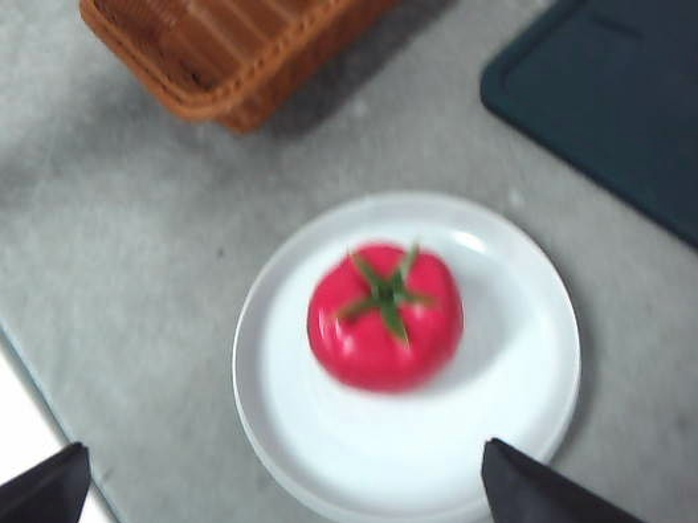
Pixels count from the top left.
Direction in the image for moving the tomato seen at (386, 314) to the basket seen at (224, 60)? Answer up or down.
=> up
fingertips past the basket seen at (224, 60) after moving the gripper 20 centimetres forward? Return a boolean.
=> false
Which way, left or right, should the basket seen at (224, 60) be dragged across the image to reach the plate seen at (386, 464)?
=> right
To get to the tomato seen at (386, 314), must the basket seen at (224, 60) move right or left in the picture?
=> right
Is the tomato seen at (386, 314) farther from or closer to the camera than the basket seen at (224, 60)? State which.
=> closer
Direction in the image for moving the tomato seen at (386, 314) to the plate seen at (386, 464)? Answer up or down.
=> down
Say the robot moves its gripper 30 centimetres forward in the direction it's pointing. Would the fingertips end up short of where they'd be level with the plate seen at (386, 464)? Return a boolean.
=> false
